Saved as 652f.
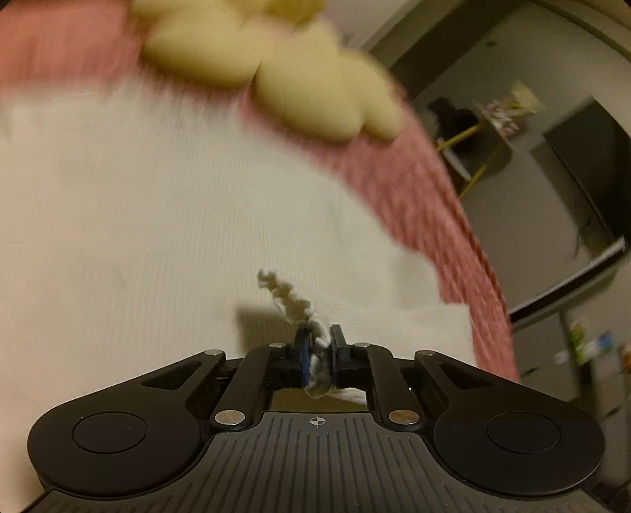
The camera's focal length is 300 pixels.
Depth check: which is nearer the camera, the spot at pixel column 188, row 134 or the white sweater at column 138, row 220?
the white sweater at column 138, row 220
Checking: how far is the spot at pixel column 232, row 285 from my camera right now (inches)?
7.4 in
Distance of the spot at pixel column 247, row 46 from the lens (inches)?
11.4 in
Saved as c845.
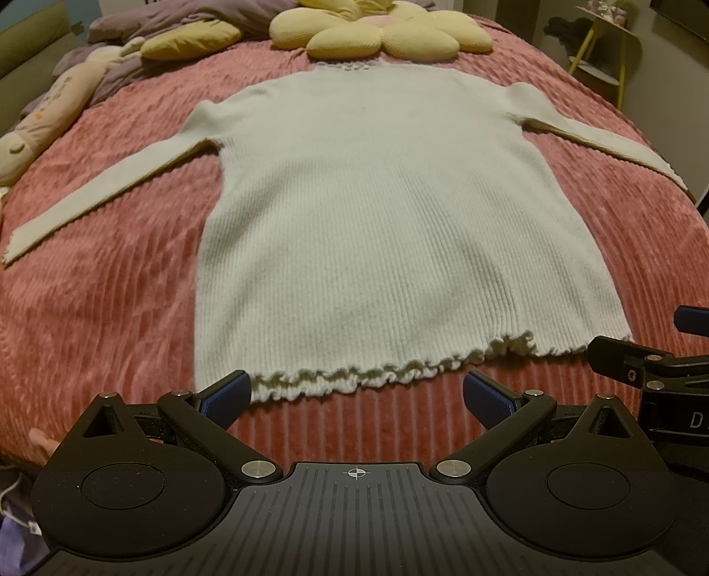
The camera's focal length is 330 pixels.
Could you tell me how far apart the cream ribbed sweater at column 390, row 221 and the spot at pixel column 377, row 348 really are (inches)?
4.4 in
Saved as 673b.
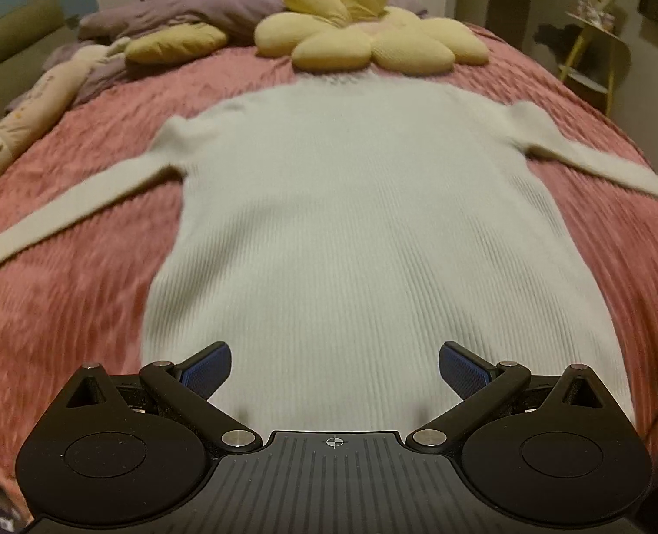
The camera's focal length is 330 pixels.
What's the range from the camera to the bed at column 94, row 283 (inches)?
9.7 in
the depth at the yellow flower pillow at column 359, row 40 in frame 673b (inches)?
20.2 in
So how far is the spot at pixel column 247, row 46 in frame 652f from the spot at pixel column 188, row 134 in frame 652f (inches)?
6.5 in
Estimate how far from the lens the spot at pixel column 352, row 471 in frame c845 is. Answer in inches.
2.4 in
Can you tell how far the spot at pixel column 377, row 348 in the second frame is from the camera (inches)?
8.9 in
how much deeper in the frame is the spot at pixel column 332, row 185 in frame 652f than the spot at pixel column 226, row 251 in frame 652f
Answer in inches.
4.0 in
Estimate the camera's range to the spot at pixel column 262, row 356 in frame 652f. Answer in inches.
3.6 in
